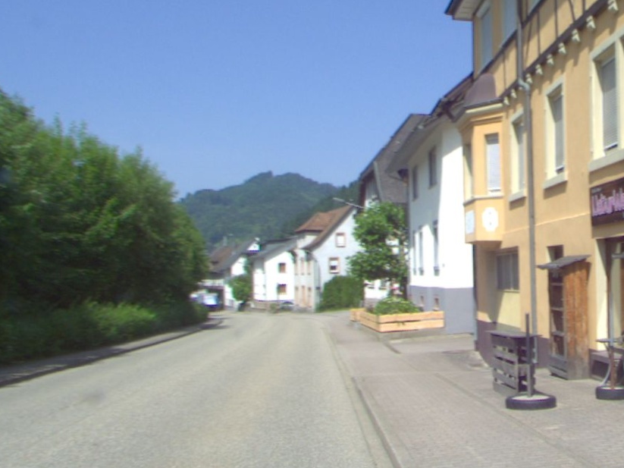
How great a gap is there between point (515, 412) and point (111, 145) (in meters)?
36.8

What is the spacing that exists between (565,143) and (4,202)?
17.1 meters

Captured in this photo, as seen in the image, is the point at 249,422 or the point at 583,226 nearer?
the point at 249,422

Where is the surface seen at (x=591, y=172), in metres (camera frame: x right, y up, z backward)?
(4.39, 0.97, -11.25)

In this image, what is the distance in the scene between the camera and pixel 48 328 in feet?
79.6

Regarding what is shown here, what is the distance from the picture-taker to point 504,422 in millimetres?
8031

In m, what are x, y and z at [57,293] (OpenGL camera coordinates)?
(-9.82, -2.33, -32.23)

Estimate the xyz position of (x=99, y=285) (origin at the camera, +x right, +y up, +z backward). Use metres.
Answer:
(-9.42, -2.35, -36.71)

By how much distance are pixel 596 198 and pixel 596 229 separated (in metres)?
0.50

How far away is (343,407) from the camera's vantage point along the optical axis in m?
11.1

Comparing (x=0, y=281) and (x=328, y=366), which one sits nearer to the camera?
(x=328, y=366)

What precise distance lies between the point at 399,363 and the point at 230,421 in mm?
9295

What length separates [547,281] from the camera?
13610 mm

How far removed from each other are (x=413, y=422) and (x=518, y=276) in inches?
353

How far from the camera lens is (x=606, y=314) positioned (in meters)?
11.0

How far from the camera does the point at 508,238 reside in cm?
1654

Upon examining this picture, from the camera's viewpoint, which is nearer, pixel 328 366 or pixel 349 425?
pixel 349 425

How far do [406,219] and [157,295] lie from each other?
24705 millimetres

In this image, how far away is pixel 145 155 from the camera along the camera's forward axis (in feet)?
137

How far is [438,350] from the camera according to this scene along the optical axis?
2183 cm

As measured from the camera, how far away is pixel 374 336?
27.9 meters

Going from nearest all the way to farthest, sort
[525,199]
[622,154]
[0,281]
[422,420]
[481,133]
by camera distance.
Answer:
[422,420] < [622,154] < [525,199] < [481,133] < [0,281]

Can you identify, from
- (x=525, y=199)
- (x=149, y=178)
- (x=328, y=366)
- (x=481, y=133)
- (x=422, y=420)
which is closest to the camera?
(x=422, y=420)
